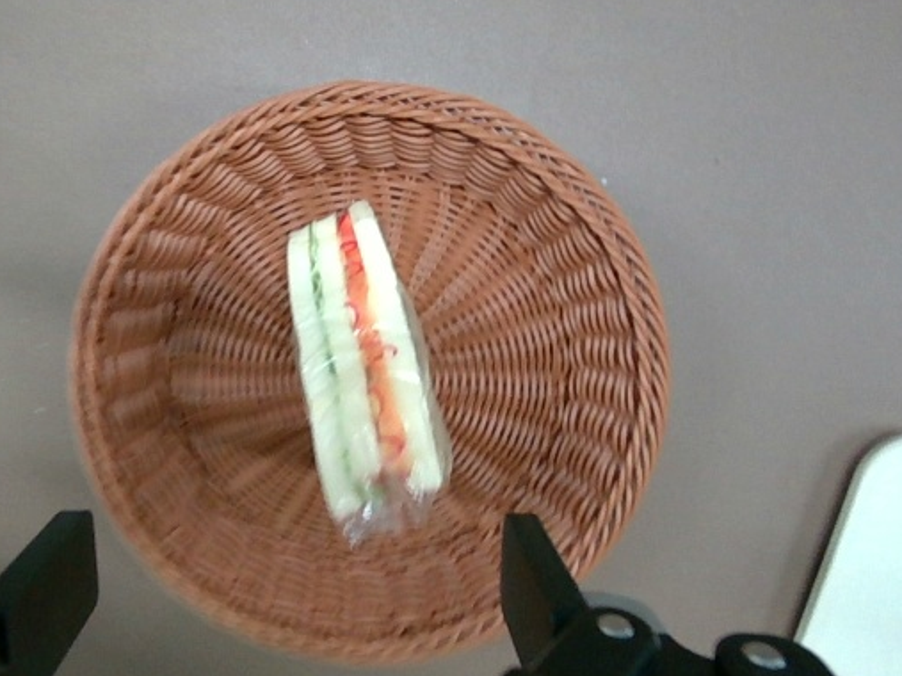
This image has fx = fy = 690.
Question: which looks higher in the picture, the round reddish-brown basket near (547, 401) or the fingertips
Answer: The round reddish-brown basket near (547, 401).

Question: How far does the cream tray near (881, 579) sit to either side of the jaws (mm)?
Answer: right: 324

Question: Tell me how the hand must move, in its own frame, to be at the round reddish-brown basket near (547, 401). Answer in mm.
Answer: right: 117, down: 36 and forward: 207

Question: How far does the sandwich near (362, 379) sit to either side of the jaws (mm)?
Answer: right: 15

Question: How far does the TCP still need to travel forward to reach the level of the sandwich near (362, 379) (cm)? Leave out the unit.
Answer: 11.8

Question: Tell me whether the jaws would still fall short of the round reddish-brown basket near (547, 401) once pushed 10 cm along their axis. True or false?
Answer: True.

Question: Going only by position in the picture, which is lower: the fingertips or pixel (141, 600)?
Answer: Pixel (141, 600).

